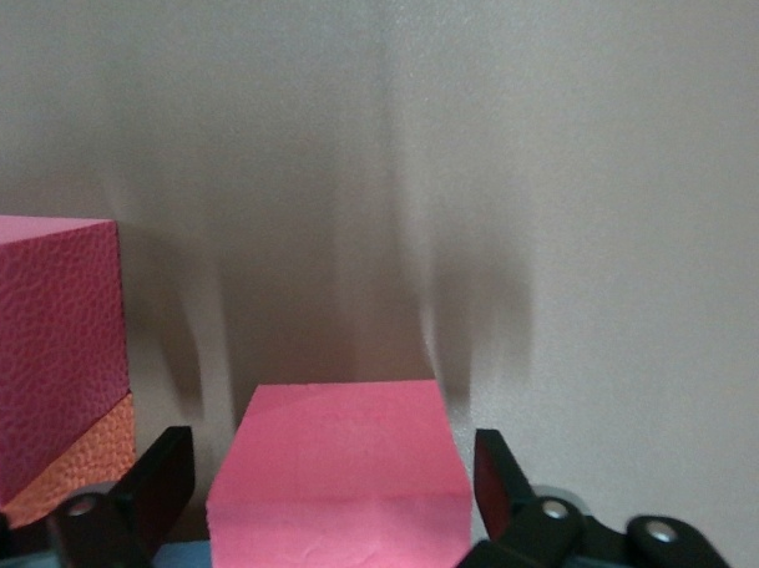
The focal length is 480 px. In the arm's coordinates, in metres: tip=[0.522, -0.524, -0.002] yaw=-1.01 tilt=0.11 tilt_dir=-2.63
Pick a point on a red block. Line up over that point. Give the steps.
Red block: at (342, 470)
Spot straight below the gripper: (334, 449)
Offset right in the image ≈ 0.005 m
Offset up in the image ≈ 0.024 m (as if seen from straight overhead; perspective puts the point's pixel below the landing spot)
Image right, in the arm's axes = (cos(yaw), sin(yaw)) = (cos(-1.01), sin(-1.01)) = (0.532, -0.847)
Image up, in the arm's axes = (-sin(yaw), cos(yaw)) = (0.847, 0.532)
Move = offset right × image right + offset up × image up = 0.005 × (0.532, -0.847) + 0.024 × (0.847, 0.532) = (0.023, 0.009) m
New position = tip + move = (0.522, -0.524) + (0.023, 0.009) = (0.545, -0.515) m
Length of the move = √(0.023² + 0.009²) = 0.025 m
Lined up already (within 0.02 m)? 0.025 ≥ 0.02, so no
